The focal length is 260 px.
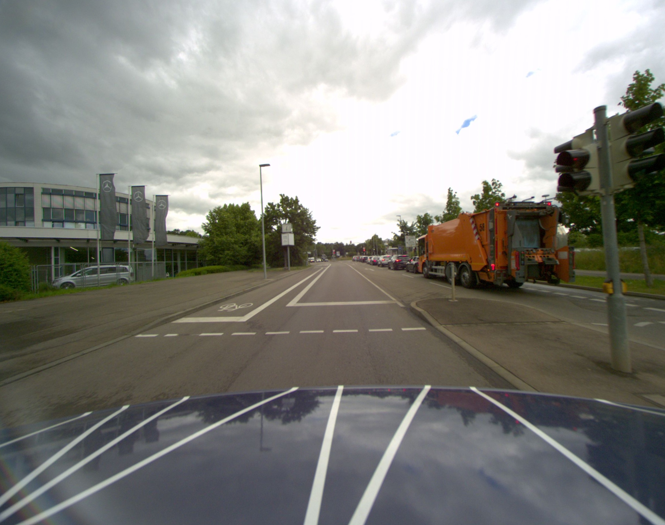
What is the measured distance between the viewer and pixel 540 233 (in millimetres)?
9207

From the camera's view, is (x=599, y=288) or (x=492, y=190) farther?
(x=492, y=190)

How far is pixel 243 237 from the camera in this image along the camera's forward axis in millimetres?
38076

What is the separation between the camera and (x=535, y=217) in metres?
8.92

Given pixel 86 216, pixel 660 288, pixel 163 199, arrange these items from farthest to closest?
pixel 86 216 > pixel 163 199 > pixel 660 288

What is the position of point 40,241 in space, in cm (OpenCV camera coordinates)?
(-2914, -212, 2680)

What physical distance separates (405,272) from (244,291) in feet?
52.2

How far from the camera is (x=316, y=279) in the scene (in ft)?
63.4

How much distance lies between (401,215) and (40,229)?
146ft

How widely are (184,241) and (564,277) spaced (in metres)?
41.1

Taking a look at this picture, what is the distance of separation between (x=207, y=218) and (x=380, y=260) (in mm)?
24448

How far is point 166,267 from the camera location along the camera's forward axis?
2394 cm

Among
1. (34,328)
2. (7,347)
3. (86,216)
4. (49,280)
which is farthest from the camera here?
(86,216)

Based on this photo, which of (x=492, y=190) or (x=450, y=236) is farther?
(x=492, y=190)

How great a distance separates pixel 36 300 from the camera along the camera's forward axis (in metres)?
12.8

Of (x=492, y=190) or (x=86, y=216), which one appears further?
(x=86, y=216)

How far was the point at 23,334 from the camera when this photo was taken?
6.41m

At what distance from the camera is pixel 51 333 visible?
21.2 feet

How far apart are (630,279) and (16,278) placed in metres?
28.4

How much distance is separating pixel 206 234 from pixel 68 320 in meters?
29.0

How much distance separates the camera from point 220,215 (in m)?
36.2

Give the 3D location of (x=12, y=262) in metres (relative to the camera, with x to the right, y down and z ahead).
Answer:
(-14.89, 0.00, 12.53)

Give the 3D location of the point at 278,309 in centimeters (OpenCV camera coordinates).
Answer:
(-177, 155, 861)
